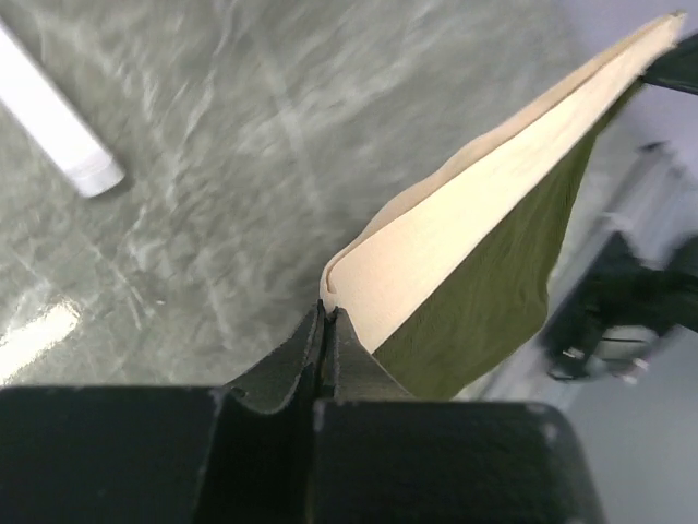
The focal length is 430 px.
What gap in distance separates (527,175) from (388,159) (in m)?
0.181

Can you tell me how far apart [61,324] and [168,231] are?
9.1 centimetres

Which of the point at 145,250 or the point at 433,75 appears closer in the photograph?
the point at 145,250

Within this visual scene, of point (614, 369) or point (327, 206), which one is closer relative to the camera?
point (327, 206)

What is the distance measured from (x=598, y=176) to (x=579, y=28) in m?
0.205

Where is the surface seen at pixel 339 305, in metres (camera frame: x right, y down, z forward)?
(-0.003, 0.015, 0.157)

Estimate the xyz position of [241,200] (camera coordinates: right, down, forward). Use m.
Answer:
(-0.083, -0.051, 0.336)

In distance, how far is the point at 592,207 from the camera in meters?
0.527

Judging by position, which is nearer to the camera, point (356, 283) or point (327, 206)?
point (356, 283)

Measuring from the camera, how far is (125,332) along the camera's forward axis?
290mm

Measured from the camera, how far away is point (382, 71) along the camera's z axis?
41.3 centimetres

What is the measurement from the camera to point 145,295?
0.298m

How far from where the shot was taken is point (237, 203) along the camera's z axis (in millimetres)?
334

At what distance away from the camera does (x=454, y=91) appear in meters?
0.450

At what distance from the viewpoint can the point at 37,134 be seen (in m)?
0.265

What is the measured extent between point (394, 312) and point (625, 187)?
53.7 cm

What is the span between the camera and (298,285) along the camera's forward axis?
1.140 feet

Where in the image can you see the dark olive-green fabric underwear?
(491, 294)
